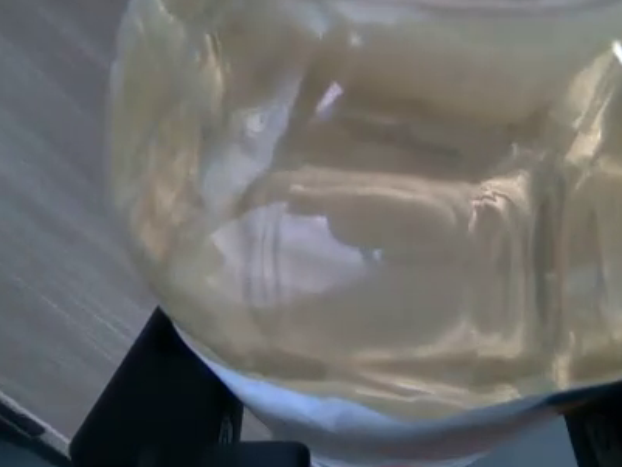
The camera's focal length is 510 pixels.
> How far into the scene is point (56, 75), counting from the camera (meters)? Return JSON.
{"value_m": 0.471}
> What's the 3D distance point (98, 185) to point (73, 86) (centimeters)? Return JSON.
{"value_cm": 10.4}
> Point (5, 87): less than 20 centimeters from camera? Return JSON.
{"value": false}
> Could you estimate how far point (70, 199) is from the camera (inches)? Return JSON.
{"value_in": 17.1}
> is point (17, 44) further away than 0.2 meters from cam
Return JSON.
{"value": true}
